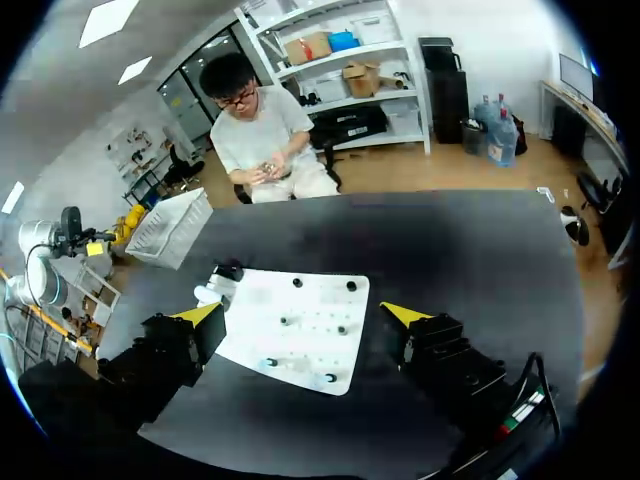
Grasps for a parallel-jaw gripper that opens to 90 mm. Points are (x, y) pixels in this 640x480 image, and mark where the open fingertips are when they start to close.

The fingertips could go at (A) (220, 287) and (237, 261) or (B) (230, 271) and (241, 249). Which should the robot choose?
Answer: A

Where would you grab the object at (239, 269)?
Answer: [[227, 284], [236, 265]]

